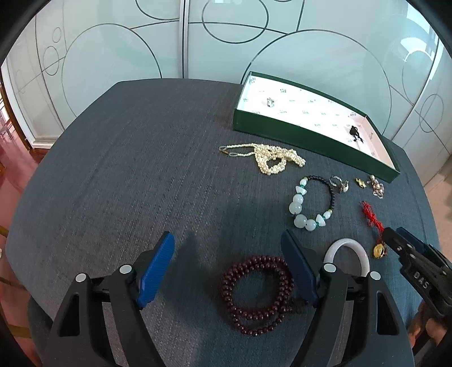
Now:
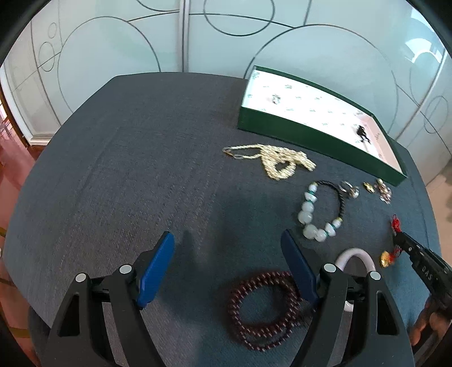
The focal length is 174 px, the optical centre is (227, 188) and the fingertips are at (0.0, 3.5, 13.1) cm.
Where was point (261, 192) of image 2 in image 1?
[254, 186]
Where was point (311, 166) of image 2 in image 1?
[301, 162]
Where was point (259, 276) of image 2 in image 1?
[250, 260]
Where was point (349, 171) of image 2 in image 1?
[340, 168]
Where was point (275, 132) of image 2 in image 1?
[268, 132]
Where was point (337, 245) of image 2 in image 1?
[327, 234]
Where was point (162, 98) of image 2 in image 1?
[162, 102]
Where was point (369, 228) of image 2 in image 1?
[360, 219]
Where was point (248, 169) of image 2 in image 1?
[241, 165]
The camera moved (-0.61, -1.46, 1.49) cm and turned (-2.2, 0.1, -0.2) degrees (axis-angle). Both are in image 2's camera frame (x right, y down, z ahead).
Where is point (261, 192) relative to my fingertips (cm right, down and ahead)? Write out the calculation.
In image 1: (254, 186)
Lens distortion: small
Corrected for the turn = (254, 186) rotated by (2.2, -0.1, 0.2) degrees = (254, 179)
Disparity in y = 179 - 192 = -13 px
Pixels from centre = 179 - 188 = -9 px
Depth = (focal length * move down - pixels from centre * move ahead) / disparity = (174 * (-1.46) - (-9) * 1.49) / (-13) = (-254.04 - (-13.41)) / (-13) = -240.63 / (-13) = 18.5 cm
Right of the camera = (x - centre x) * depth / focal length = (261 - 227) * 18.5 / 174 = 3.6 cm
Down from the camera = (y - centre y) * depth / focal length = (192 - 188) * 18.5 / 174 = 0.4 cm
Offset = (right, down, depth) - fingertips = (3.6, 0.4, 18.5) - (0.0, 3.5, 13.1) = (3.6, -3.1, 5.4) cm
Between the fingers? no
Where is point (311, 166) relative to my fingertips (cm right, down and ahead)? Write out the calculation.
In image 1: (301, 162)
Lens distortion: small
Corrected for the turn = (301, 162) rotated by (2.2, -0.1, 0.2) degrees = (301, 155)
Disparity in y = 155 - 166 = -11 px
Pixels from centre = 155 - 188 = -33 px
Depth = (focal length * move down - pixels from centre * move ahead) / disparity = (174 * (-1.46) - (-33) * 1.49) / (-11) = (-254.04 - (-49.17)) / (-11) = -204.87 / (-11) = 18.6 cm
Right of the camera ≈ 9.8 cm
Down from the camera ≈ -2.6 cm
Offset = (right, down, depth) - fingertips = (9.8, -2.6, 18.6) - (0.0, 3.5, 13.1) = (9.8, -6.1, 5.5) cm
Between the fingers? no
